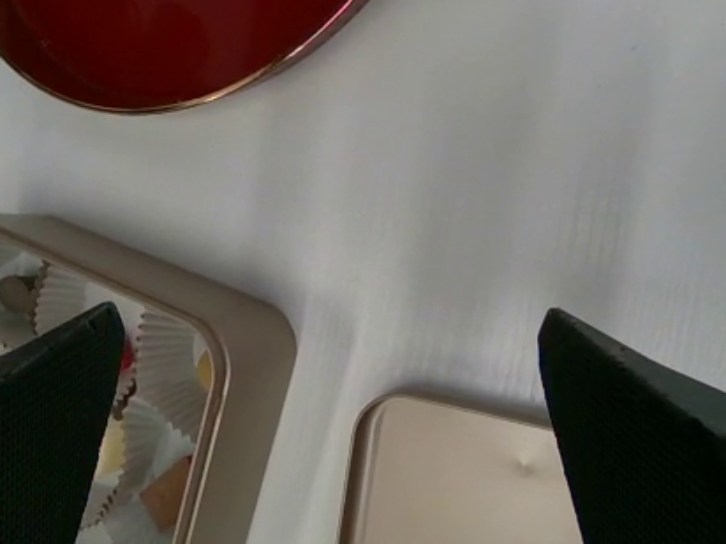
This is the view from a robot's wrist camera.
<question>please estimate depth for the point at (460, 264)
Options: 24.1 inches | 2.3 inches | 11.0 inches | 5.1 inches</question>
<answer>11.0 inches</answer>
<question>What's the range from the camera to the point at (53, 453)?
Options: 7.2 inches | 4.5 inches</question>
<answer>4.5 inches</answer>
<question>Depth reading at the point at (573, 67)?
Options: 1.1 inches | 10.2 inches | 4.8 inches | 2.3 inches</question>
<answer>10.2 inches</answer>
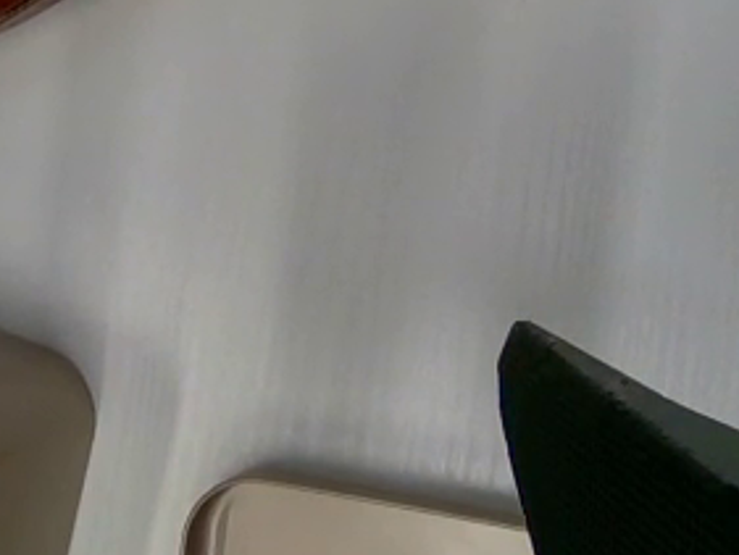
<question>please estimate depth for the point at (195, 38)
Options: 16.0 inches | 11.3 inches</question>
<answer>11.3 inches</answer>
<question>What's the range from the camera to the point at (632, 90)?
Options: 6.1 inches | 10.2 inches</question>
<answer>10.2 inches</answer>
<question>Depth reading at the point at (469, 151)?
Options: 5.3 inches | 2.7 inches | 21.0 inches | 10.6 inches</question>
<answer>10.6 inches</answer>
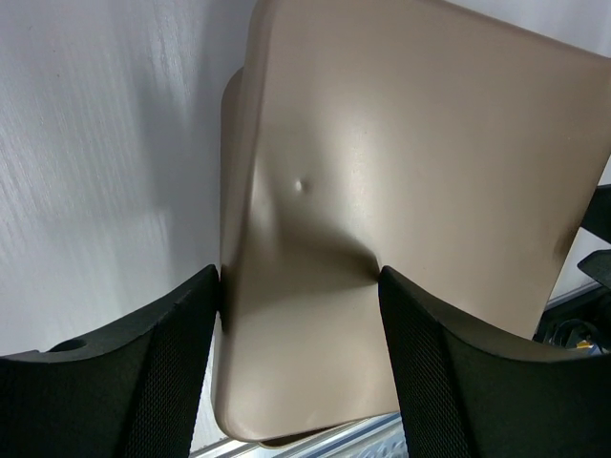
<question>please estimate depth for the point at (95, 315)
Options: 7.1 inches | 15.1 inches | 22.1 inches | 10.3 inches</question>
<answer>7.1 inches</answer>
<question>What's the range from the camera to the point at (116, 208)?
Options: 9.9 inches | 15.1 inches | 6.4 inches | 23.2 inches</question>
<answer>6.4 inches</answer>
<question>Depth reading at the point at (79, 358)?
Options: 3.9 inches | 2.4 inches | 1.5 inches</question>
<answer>2.4 inches</answer>
